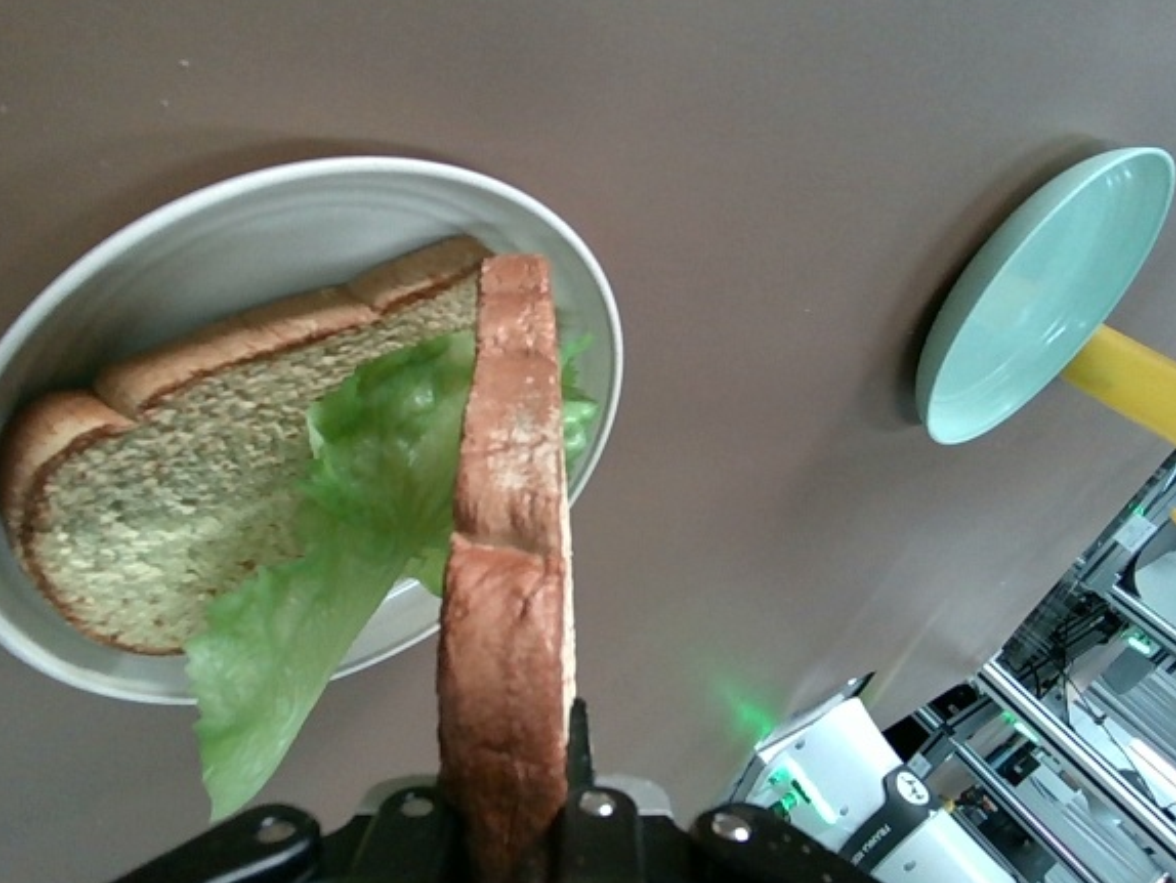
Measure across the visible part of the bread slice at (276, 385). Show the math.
Actual size ≈ 14.3 cm
Opposite edges: (37, 582), (457, 238)
Size in pixels = √((457 - 37)² + (582 - 238)²) = 543 px
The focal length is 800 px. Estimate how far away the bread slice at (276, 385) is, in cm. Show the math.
Depth = focal length · actual size / size in pixels = 800 · 14.3 / 543 = 21.1 cm
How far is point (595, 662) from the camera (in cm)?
48.6
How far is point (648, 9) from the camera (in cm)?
22.8
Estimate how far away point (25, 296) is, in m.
0.184
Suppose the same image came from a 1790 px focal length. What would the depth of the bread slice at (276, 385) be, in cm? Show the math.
Depth = focal length · actual size / size in pixels = 1790 · 14.3 / 543 = 47.1 cm
